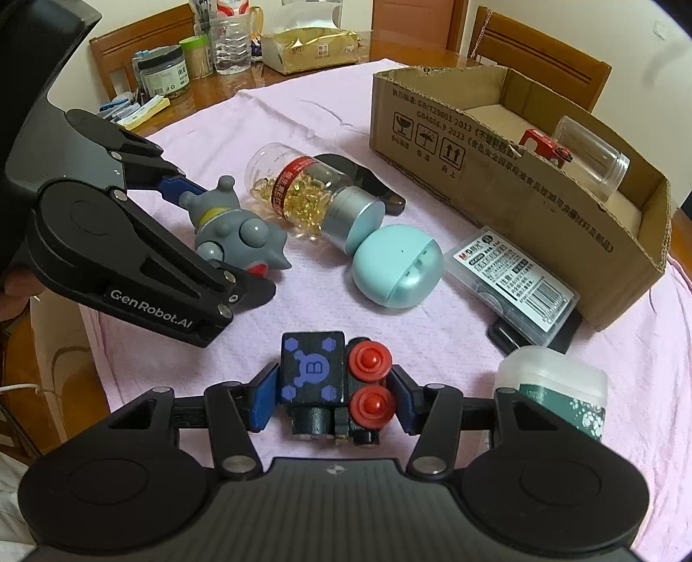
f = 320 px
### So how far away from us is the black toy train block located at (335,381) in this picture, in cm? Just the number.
12.5

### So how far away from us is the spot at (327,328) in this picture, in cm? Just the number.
18.2

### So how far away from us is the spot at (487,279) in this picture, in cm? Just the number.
18.3

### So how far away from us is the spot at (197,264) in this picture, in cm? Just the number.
11.9

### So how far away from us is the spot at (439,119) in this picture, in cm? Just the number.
19.4

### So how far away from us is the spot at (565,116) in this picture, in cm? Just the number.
24.2

